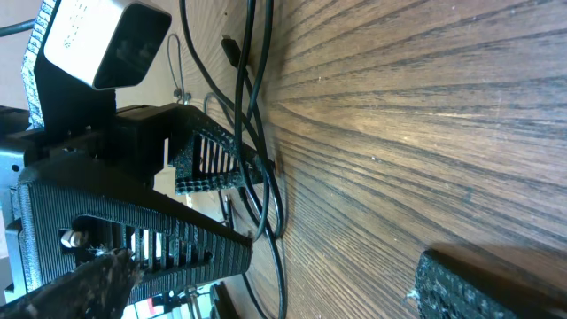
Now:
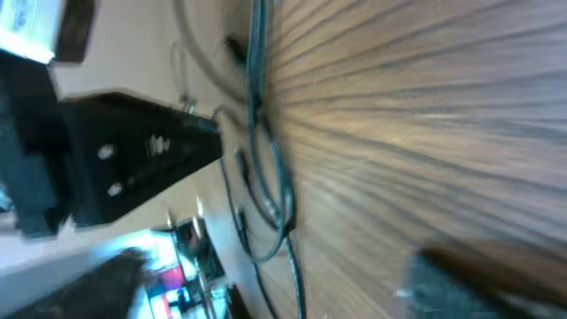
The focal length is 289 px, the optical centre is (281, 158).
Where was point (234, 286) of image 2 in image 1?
[221, 282]
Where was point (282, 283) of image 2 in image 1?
[272, 281]
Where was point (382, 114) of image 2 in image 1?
[394, 112]
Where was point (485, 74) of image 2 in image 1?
[509, 74]
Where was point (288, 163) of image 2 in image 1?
[288, 160]
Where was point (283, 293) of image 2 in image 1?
[274, 291]
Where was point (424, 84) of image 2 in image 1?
[442, 82]
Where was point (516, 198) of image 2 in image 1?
[535, 200]
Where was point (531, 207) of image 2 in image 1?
[551, 209]
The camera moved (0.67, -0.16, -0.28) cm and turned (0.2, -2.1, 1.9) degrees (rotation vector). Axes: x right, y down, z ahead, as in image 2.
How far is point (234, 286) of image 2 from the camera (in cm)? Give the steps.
Same point in image 1: (221, 282)
Lens distortion: small
Corrected for the turn = (221, 282) rotated by (-0.2, 2.1, -1.9) degrees = (236, 284)
Parallax in x = 236 - 234 = 2 px, too small to triangulate
Estimated depth ≈ 54.8 cm
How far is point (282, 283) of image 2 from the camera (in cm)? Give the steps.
Same point in image 1: (272, 281)
Lens distortion: small
Corrected for the turn = (272, 281) rotated by (-0.2, 2.1, -1.9) degrees = (287, 282)
Parallax in x = 287 - 282 = 5 px, too small to triangulate
Estimated depth ≈ 25.3 cm
